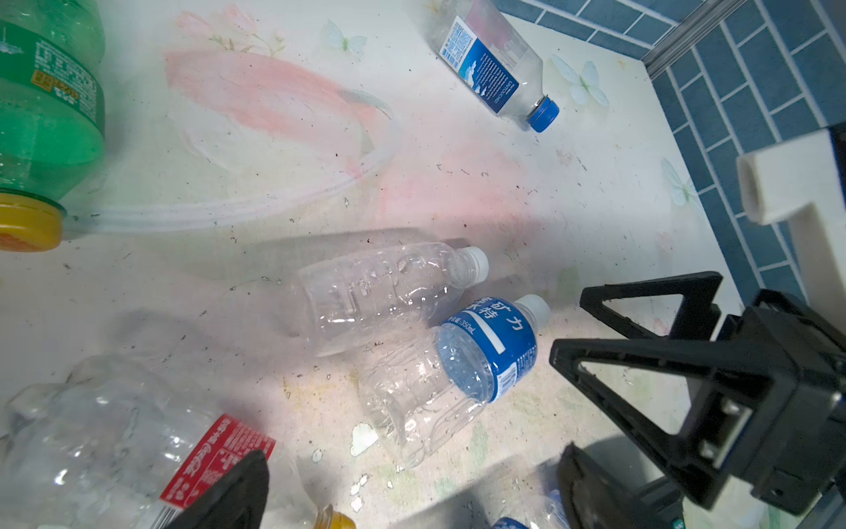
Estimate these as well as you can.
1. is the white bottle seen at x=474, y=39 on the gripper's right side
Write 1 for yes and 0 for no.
1
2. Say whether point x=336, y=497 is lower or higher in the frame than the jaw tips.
lower
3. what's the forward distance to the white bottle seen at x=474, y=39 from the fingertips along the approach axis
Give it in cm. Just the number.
31.8
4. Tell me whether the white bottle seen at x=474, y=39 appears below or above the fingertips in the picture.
above
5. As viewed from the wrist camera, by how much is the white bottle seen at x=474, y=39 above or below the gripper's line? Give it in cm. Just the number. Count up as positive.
+16.6
